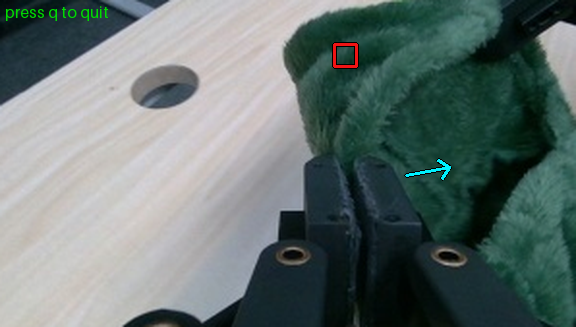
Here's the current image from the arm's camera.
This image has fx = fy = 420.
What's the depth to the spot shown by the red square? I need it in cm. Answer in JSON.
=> {"estimate_cm": 13.2}
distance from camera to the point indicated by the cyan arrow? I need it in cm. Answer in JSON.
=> {"estimate_cm": 16.1}
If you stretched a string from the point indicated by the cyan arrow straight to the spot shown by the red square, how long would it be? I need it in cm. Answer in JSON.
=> {"estimate_cm": 6.4}
